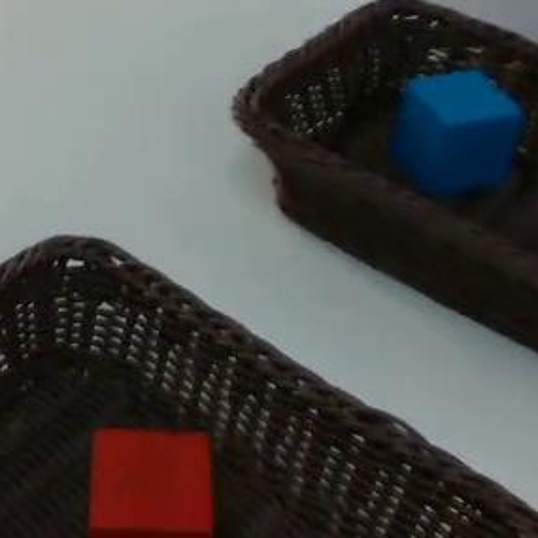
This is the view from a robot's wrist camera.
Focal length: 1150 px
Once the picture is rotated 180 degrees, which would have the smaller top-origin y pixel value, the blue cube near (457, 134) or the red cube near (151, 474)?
the red cube
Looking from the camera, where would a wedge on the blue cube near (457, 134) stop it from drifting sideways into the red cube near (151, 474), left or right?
left
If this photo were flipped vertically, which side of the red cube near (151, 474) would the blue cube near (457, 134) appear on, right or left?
right
